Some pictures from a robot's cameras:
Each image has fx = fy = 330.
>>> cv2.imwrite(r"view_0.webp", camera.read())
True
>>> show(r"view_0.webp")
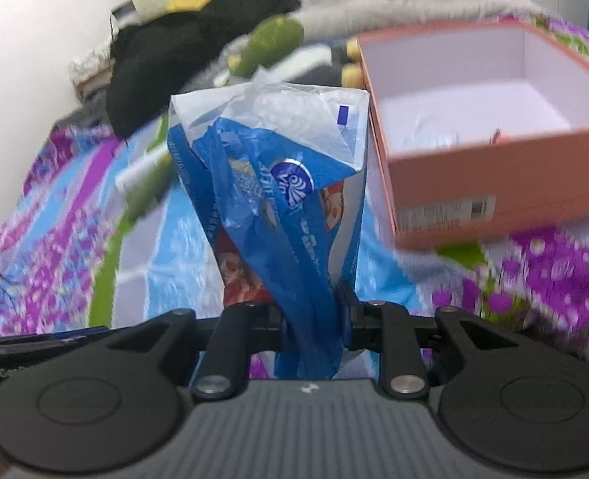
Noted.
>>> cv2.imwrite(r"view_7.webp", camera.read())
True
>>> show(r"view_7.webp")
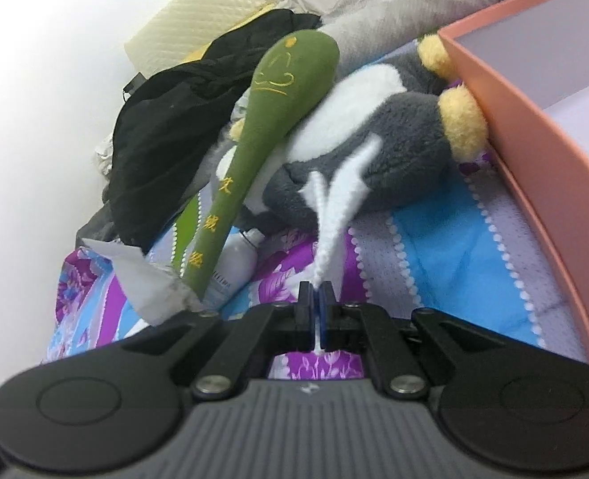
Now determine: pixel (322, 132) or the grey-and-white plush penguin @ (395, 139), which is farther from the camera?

Pixel (322, 132).

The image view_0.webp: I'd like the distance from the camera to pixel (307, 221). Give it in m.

0.097m.

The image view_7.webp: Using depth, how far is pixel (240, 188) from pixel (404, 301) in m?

0.179m.

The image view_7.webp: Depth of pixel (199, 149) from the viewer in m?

0.555m.

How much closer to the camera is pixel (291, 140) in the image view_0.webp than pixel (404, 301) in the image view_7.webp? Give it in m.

0.143m.

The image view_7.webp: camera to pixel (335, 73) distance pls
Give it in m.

0.285m.

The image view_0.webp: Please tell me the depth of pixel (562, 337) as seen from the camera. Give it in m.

0.238m.

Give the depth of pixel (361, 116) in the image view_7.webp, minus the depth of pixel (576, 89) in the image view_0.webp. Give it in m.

-0.045m.

